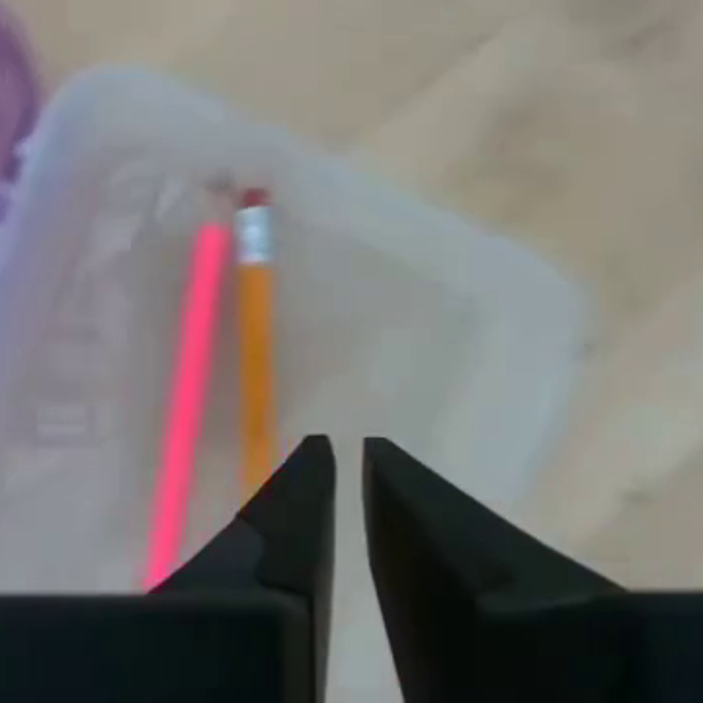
(1) Work out whether, in its camera frame, the gripper shifts up or down to point straight at the orange pencil at (254, 241).
Solution: Up.
(2) how far left-right is the pink pencil at (184, 416) relative to the hand
Roughly is fine.
Solution: 4 cm left.
(3) fingertips to the orange pencil at (254, 241), forward component along the gripper's pointing direction only? Roughly is fine.
Solution: 7 cm.
(4) What distance along the pointing axis separates the jaws from the pink pencil at (184, 416)? Roughly is fine.
Solution: 6 cm.
(5) need to line the fingers up with the orange pencil at (254, 241), which way, left or right?
Solution: Left.
